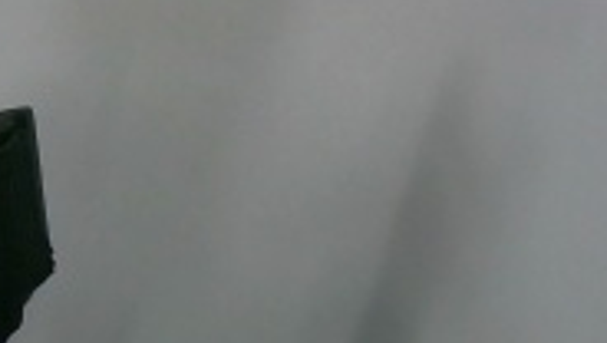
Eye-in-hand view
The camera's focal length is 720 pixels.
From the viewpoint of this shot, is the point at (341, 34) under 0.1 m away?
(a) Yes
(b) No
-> b
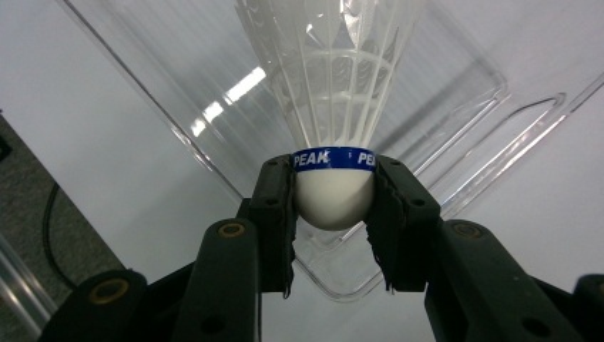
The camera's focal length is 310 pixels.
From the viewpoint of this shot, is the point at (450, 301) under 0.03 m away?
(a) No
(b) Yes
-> a
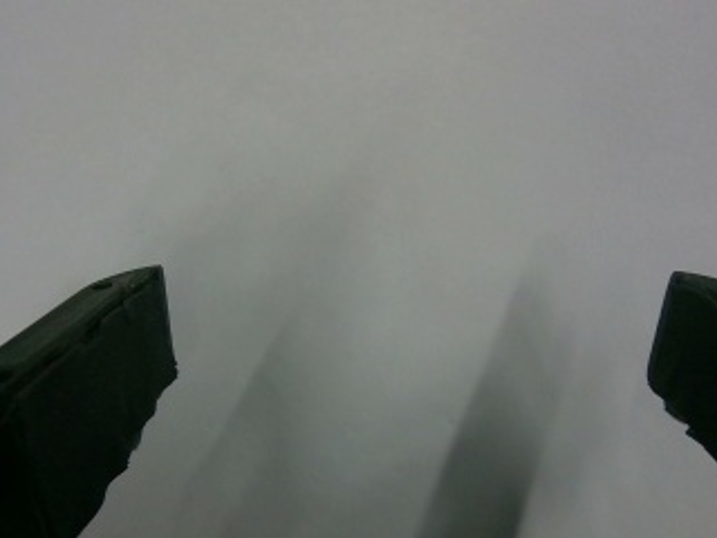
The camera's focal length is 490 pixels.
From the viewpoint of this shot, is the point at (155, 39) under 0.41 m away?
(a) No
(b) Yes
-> b
